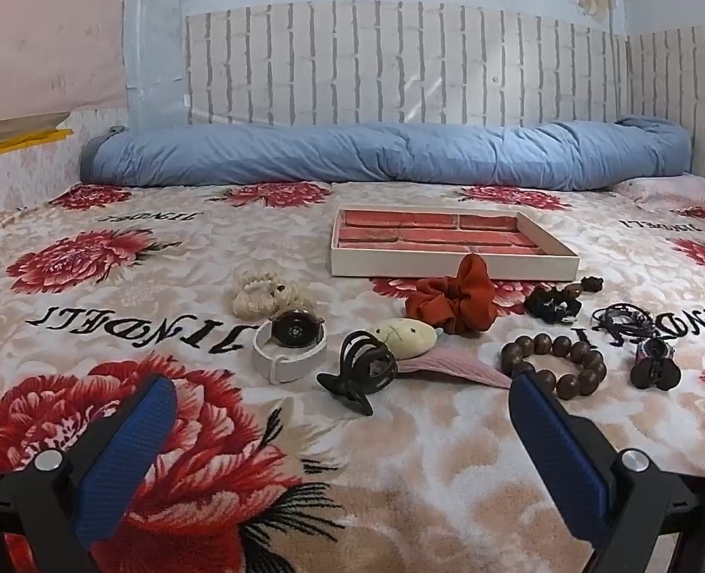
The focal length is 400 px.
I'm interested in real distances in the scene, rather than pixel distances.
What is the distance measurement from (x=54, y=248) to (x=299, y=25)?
3.819 feet

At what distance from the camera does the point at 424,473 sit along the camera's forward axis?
21.2 cm

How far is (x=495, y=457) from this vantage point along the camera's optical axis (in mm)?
217

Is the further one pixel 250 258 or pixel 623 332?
pixel 250 258

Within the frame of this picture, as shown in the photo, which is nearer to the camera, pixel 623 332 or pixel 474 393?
pixel 474 393

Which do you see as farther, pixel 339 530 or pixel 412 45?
pixel 412 45

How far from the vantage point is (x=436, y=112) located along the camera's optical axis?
1.383 meters

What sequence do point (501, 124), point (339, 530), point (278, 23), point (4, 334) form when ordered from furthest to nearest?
point (501, 124), point (278, 23), point (4, 334), point (339, 530)

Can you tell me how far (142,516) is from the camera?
166 millimetres

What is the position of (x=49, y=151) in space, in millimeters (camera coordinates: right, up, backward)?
(-869, 374, -874)

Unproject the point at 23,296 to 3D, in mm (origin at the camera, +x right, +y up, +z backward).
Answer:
(-436, -22, -408)

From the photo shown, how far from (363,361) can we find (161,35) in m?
1.586

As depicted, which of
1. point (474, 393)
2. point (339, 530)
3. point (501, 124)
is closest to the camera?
point (339, 530)

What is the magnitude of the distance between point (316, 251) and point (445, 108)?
108.4 centimetres

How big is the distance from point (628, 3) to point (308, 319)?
1.883 m

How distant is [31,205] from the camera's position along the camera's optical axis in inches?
32.41

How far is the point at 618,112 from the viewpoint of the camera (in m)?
1.336

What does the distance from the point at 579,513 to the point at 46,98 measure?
132.4cm

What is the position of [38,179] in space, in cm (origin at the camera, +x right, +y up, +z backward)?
(-86.9, 28.4, -84.3)

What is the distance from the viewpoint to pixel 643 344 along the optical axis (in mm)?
301

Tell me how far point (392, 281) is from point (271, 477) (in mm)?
316

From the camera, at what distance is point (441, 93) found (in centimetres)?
135.3

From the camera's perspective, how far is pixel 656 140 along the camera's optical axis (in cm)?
93.8
